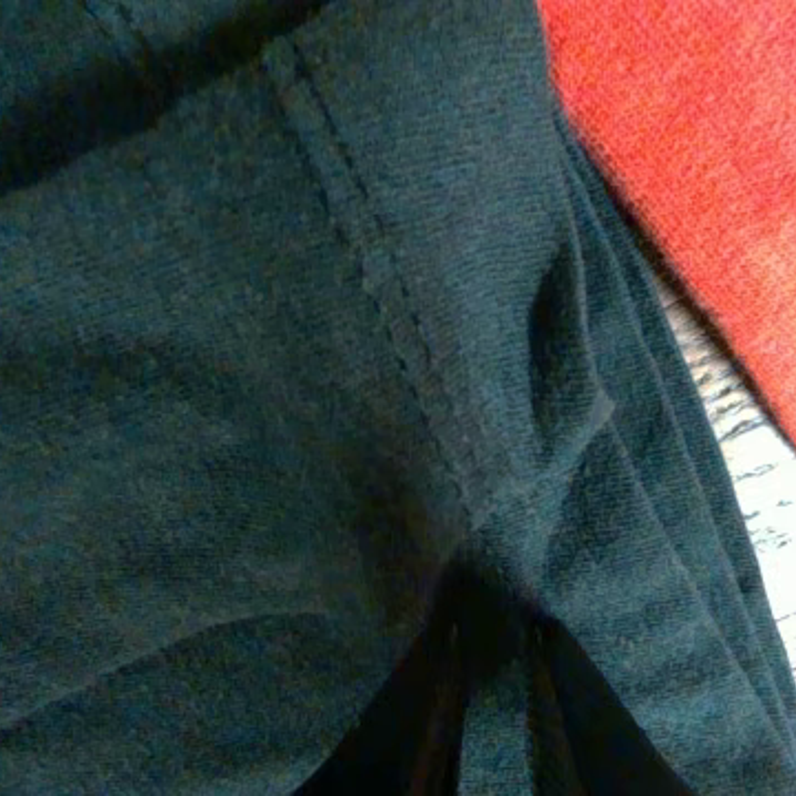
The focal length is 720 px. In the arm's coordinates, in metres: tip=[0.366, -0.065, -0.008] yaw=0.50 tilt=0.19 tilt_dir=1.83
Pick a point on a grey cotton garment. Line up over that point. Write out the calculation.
Grey cotton garment: at (268, 527)
Going straight down, the gripper lands at: (489, 659)
Error right in the picture ≈ -0.027 m
Error up in the picture ≈ 0.019 m
Picture right, in the arm's axes = (cos(yaw), sin(yaw)) = (cos(0.50), sin(0.50)) = (0.878, 0.479)
Picture up, in the arm's axes = (-sin(yaw), cos(yaw)) = (-0.479, 0.878)
Move = error right × picture right + error up × picture up = -0.027 × (0.878, 0.479) + 0.019 × (-0.479, 0.878) = (-0.033, 0.004) m
New position = tip + move = (0.366, -0.065) + (-0.033, 0.004) = (0.333, -0.061) m
Length of the move = √((-0.033)² + 0.004²) = 0.033 m
Already lined up (within 0.02 m)? 0.033 ≥ 0.02, so no
